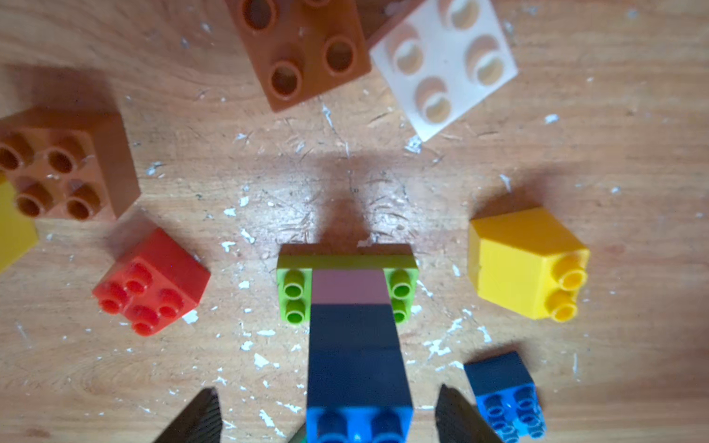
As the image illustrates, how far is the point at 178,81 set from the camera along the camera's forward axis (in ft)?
0.340

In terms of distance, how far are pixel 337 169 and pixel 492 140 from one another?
61mm

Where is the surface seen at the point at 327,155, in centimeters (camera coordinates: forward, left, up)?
(12.3, 1.1, 2.4)

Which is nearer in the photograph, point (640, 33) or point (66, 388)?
point (640, 33)

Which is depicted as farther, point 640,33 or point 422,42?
point 640,33

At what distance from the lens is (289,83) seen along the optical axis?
0.295 ft

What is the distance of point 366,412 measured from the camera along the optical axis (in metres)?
0.093

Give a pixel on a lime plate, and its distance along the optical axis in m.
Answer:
(293, 289), 0.139 m

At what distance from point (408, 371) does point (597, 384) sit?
12.8 centimetres

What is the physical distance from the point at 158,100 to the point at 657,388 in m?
0.331

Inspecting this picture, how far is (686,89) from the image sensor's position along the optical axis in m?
0.126

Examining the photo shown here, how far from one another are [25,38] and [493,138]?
16.5 cm

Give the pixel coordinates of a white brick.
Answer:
[444, 48]

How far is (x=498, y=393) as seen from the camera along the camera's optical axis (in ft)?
0.602

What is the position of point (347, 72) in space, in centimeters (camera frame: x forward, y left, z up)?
(8.7, 0.2, 3.8)

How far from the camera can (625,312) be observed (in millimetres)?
187

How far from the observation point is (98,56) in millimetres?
97

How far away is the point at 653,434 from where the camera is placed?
26.3 cm

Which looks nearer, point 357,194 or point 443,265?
point 357,194
